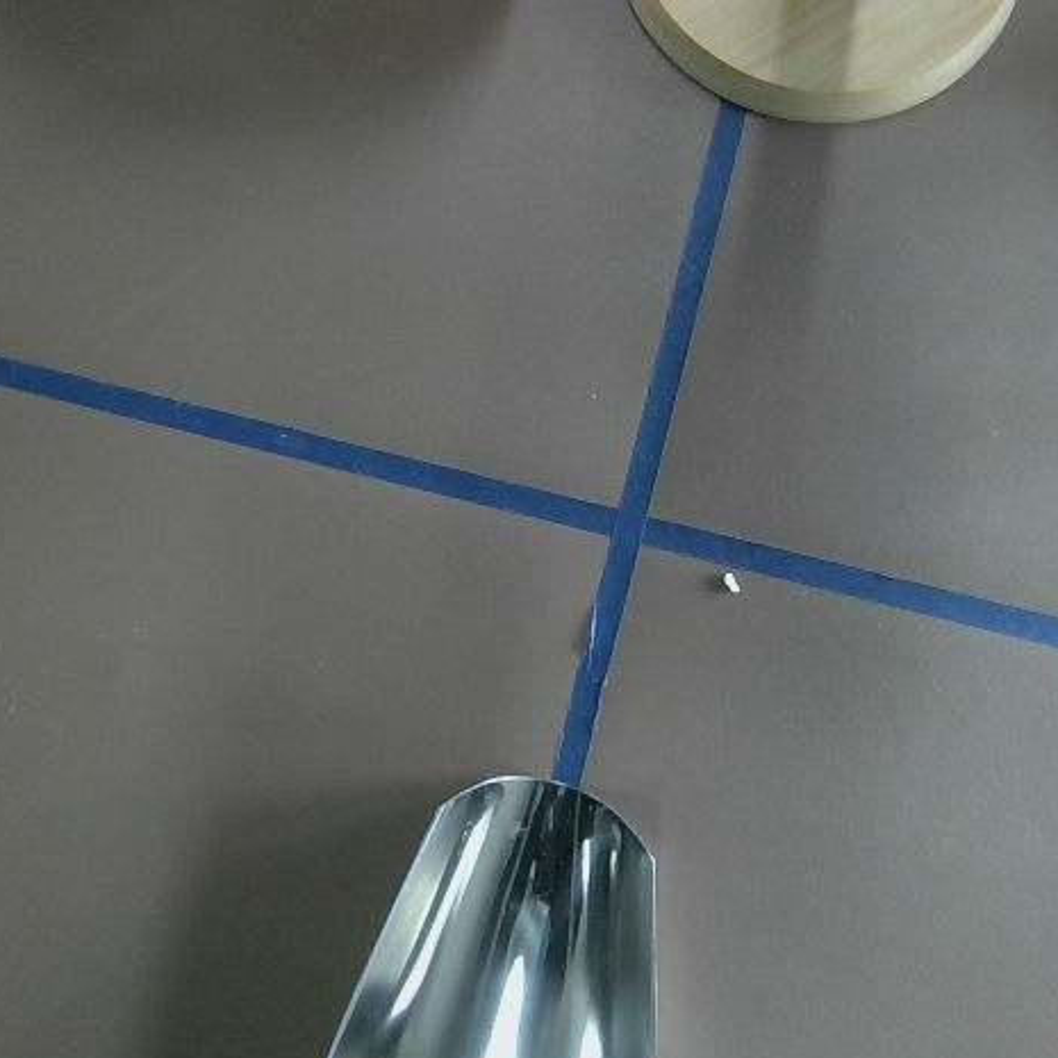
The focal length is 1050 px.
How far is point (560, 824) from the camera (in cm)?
33.8
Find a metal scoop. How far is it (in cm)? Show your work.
Position in the image: (510, 968)
Edges: (381, 935), (654, 935)
Size in pixels = 654 - 381 = 273 px
True size: about 8.6 cm
Depth = focal length * true size / size in pixels = 1050 * 8.6 / 273 = 33.1 cm
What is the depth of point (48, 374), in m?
0.36
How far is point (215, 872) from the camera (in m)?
0.34
